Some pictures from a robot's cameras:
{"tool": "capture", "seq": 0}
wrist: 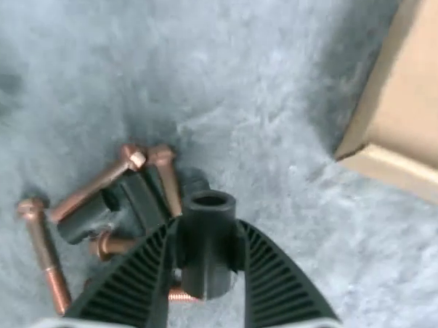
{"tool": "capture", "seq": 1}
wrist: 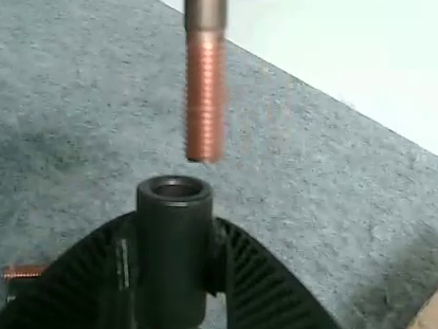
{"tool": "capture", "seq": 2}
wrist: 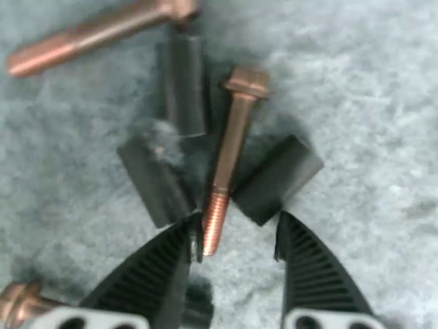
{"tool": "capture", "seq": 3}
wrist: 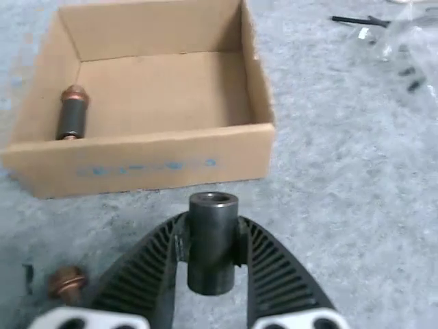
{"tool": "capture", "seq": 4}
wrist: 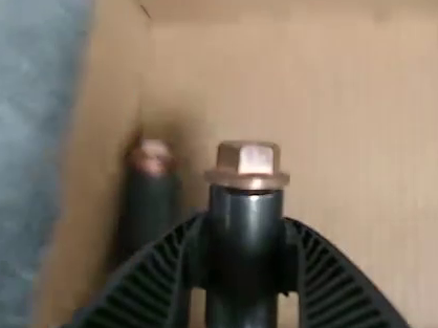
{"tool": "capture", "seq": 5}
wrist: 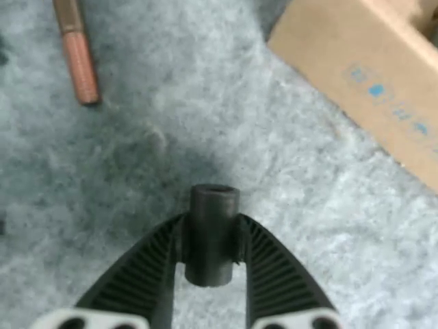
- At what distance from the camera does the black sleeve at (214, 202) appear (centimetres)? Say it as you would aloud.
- Eleven centimetres.
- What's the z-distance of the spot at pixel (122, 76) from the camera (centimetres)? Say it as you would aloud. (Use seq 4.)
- Seventeen centimetres.
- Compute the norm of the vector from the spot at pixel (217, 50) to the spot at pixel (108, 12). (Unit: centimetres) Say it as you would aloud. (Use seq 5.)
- Five centimetres.
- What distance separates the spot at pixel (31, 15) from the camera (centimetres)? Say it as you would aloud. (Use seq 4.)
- Twenty-two centimetres.
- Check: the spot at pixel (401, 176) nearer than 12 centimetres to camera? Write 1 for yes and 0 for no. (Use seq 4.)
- 0
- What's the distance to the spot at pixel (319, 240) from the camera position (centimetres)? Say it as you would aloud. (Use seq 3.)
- Eighteen centimetres.
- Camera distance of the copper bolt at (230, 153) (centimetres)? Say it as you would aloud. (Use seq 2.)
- Eleven centimetres.
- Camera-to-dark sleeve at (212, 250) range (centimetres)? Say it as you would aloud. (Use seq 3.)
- Eleven centimetres.
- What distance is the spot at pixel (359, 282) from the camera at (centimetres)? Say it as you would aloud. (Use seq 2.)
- Thirteen centimetres.
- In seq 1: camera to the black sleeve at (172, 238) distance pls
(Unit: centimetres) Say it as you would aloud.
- Eleven centimetres.
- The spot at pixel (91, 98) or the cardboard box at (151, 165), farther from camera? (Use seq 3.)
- The spot at pixel (91, 98).
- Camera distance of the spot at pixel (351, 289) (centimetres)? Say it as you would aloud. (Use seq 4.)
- Nine centimetres.
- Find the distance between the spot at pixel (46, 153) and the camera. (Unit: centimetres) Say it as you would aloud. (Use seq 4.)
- Twenty centimetres.
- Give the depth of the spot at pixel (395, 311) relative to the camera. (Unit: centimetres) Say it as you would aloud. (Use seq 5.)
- Fourteen centimetres.
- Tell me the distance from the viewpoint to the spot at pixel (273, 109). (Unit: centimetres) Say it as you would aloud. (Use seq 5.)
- Fourteen centimetres.
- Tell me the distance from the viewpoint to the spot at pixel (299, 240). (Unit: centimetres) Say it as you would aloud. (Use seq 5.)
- Thirteen centimetres.
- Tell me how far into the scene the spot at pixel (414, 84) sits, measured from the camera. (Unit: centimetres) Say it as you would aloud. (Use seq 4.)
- Seventeen centimetres.
